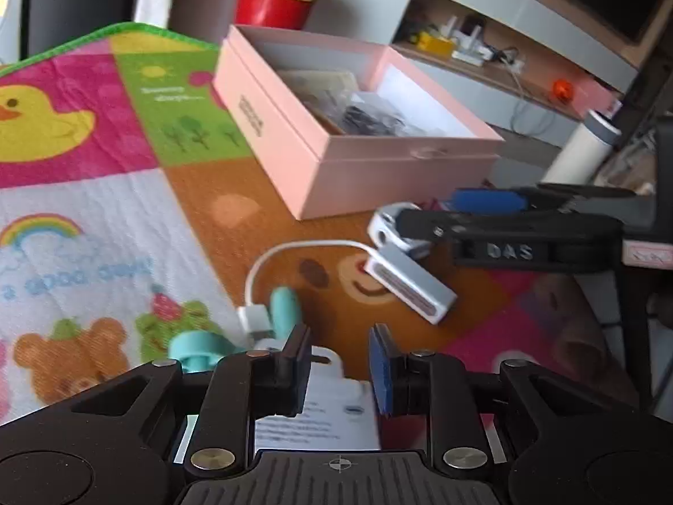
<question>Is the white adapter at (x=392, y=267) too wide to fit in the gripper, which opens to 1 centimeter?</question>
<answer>yep</answer>
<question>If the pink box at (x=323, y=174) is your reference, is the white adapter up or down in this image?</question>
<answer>down</answer>
